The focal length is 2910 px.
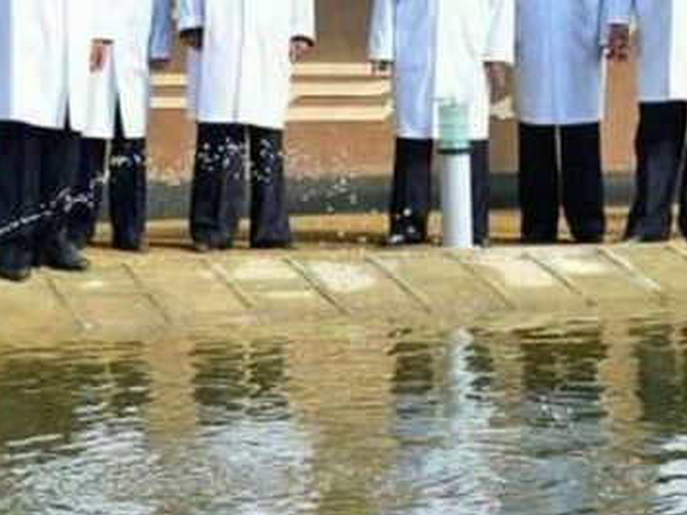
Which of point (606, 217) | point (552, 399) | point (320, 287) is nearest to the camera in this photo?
point (552, 399)

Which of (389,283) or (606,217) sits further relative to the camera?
(606,217)

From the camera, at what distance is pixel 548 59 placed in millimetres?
13710

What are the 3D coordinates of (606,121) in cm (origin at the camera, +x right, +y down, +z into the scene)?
(148, -77, 1638)

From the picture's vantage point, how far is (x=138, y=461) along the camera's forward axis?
26.6ft

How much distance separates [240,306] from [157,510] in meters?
4.18

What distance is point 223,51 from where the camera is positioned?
522 inches

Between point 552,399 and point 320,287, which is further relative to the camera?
point 320,287

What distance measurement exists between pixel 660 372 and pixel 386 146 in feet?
20.1

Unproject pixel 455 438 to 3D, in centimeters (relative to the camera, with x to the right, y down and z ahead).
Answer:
(33, 53, 847)

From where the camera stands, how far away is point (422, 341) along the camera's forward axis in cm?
1084

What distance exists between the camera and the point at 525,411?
901 cm

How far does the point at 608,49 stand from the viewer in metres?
13.6

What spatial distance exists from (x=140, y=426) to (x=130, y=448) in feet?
1.31

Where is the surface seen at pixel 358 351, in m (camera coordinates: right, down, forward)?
(0.06, 0.34, 10.54)

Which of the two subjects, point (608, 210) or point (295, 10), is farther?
point (608, 210)

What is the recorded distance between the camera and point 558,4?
1374cm

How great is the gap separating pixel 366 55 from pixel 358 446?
769cm

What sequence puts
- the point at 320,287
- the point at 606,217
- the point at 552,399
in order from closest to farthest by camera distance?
the point at 552,399 < the point at 320,287 < the point at 606,217

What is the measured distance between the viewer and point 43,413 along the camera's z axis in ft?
29.7

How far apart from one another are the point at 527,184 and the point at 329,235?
109 cm

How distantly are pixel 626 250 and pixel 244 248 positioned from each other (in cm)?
178

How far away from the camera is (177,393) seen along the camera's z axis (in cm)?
947
